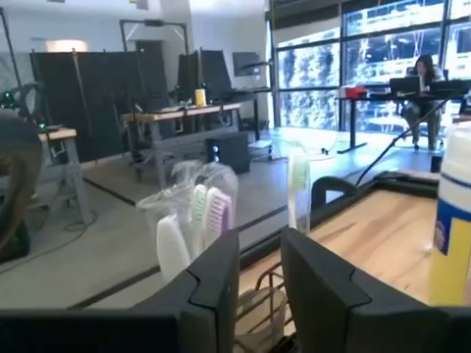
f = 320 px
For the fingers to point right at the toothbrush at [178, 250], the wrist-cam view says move down.
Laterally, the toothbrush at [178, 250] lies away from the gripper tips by 41mm to the left.
